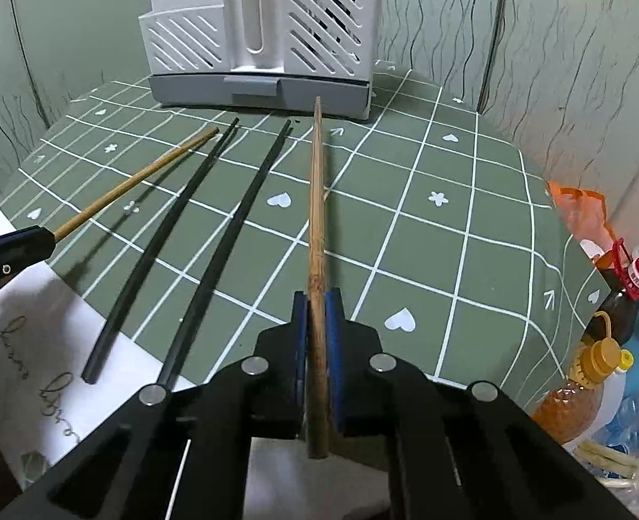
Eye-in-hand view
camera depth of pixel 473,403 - 6.7 cm
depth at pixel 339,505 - 11.0 cm
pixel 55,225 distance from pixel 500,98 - 73.2 cm
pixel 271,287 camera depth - 17.5 cm
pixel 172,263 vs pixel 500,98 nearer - pixel 172,263
